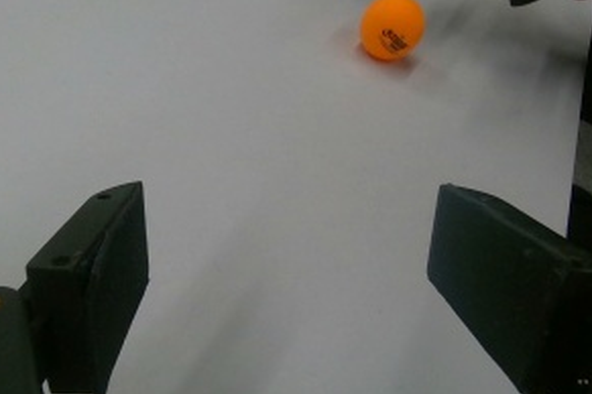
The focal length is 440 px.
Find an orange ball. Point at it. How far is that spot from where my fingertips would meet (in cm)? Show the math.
Where the fingertips would meet: at (284, 232), depth ≈ 11.2 cm
Orange ball: at (391, 19), depth ≈ 27.0 cm
Forward = object depth - fingertip depth = 27.0 - 11.2 = 15.8 cm
Right of the fingertips ≈ 8.2 cm
Down from the fingertips ≈ -12.2 cm
Distance = √(forward² + right² + down²) = √(15.8² + 8.2² + (-12.2)²) = 21.6 cm
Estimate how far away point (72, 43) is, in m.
0.254
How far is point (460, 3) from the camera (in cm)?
36.5
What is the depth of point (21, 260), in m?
0.167
